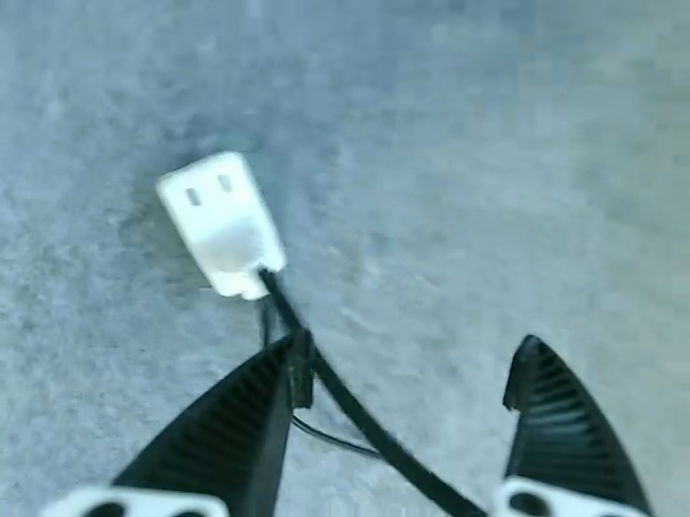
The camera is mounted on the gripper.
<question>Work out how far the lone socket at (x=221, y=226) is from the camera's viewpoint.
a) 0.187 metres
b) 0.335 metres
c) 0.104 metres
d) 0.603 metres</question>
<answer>a) 0.187 metres</answer>
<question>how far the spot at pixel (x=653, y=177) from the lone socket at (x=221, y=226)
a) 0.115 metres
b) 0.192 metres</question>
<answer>b) 0.192 metres</answer>
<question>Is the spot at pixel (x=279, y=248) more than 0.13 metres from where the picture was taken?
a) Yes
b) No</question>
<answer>a) Yes</answer>
